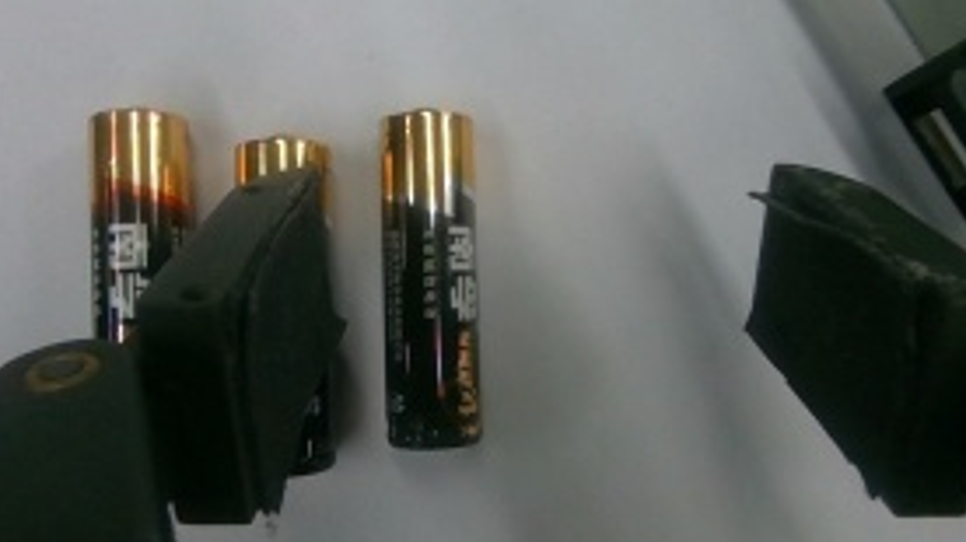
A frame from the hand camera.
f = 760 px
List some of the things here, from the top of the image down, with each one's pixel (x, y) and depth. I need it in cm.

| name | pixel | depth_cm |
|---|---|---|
| black and gold battery | [271, 155] | 11.3 |
| black and gold battery | [428, 183] | 10.9 |
| black and gold battery | [141, 187] | 10.9 |

